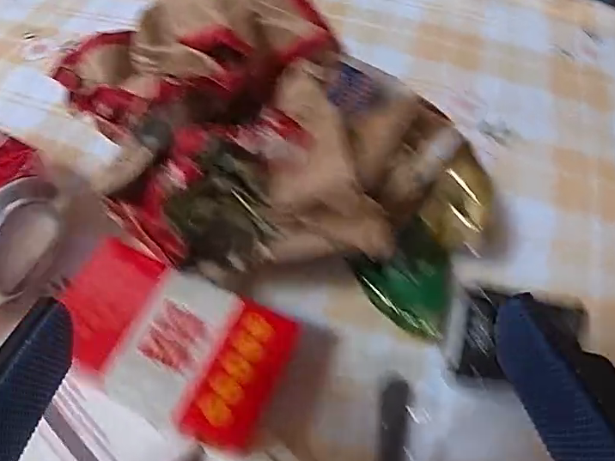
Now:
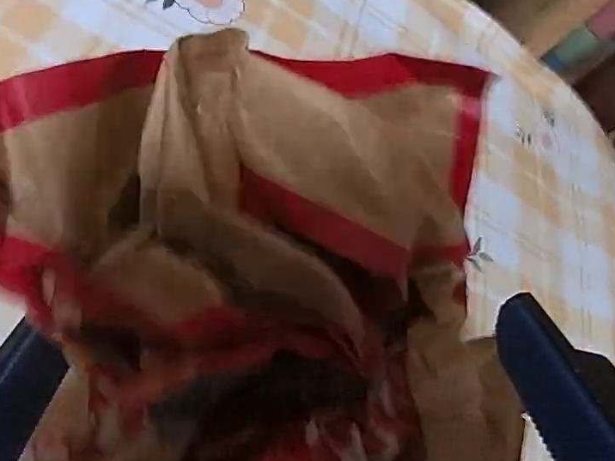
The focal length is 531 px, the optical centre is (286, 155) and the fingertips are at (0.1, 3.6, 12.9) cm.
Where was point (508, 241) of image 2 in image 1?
[540, 123]
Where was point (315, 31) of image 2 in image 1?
[350, 22]
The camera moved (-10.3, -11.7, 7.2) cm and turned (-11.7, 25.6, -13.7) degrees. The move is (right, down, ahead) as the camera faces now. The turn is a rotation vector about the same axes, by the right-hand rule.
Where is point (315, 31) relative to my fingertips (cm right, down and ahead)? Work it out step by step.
Same point in image 1: (350, 22)
Lens distortion: small
With the camera's turn undone = (350, 22) rotated by (11.7, -25.6, 13.7) degrees = (152, -118)
Parallax in x = 152 - 315 = -163 px
Pixels from centre = 152 - 286 = -134 px
Depth = (focal length * move right - pixels from centre * move ahead) / parallax = (531 * (-10.3) - (-134) * 7.2) / (-163) = (-5469.3 - (-964.8)) / (-163) = -4504.5 / (-163) = 27.6 cm
Right of the camera: about 1.5 cm
Down from the camera: about -6.6 cm
From the fingertips = (right, down, depth) - fingertips = (1.5, -6.6, 27.6) - (0.1, 3.6, 12.9) = (1.4, -10.2, 14.7) cm
Between the fingers? no
